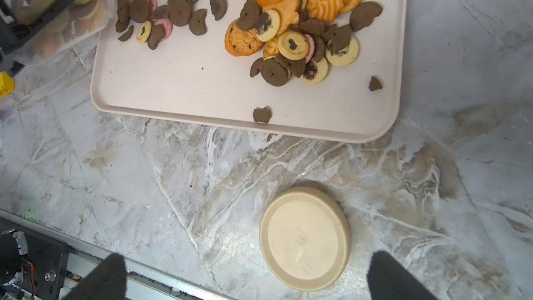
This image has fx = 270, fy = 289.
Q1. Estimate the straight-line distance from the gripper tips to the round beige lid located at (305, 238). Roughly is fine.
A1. 171 mm from the fingertips.

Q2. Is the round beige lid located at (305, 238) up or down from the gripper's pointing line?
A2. You'd move down.

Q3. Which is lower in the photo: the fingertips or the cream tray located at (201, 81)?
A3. The fingertips are lower in the photo.

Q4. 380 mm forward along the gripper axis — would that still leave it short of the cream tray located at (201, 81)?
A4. No.

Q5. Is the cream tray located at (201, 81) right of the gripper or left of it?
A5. My answer: left.

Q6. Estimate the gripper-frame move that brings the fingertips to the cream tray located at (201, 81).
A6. It's 58 mm to the left, 28 mm down and 244 mm forward.

